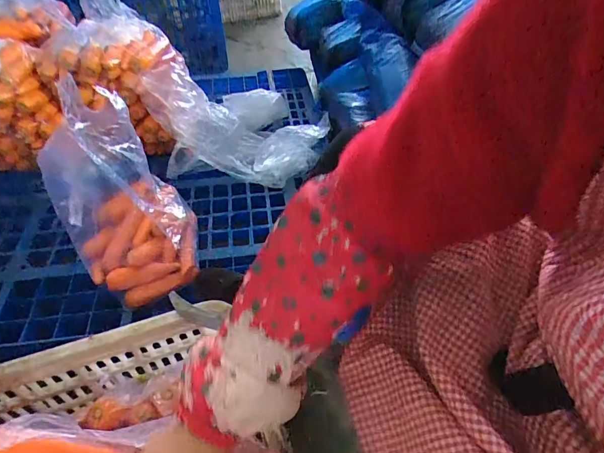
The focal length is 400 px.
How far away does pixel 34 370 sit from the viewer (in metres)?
0.503

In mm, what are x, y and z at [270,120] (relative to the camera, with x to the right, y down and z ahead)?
(-81, -274, 1038)

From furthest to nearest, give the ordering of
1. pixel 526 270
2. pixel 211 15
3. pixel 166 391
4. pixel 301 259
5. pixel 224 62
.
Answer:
1. pixel 224 62
2. pixel 211 15
3. pixel 166 391
4. pixel 526 270
5. pixel 301 259

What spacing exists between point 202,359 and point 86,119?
0.407 m

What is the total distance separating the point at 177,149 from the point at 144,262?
29.6 centimetres

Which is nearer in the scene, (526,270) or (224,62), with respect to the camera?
(526,270)

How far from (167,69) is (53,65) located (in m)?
0.196

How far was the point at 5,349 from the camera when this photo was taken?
0.664 m

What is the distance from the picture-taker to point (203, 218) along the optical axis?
0.870 meters

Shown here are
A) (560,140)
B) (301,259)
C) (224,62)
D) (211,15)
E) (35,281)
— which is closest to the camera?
(560,140)

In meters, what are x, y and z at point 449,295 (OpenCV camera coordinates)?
(0.135, 0.063, 0.370)

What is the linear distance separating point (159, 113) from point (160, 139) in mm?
79

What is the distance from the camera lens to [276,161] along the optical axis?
0.955 meters

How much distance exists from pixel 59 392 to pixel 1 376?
0.275ft

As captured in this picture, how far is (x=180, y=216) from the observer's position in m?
0.776

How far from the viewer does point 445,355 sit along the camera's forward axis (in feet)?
1.188

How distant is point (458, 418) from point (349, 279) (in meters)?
0.142

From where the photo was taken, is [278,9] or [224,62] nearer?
[278,9]

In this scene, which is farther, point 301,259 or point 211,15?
point 211,15

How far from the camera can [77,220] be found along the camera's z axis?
0.676 meters

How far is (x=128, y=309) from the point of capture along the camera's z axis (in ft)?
2.361

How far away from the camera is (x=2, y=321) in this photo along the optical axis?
0.689 metres

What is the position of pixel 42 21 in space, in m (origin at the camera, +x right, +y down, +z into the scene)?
(-0.457, -0.361, 0.709)
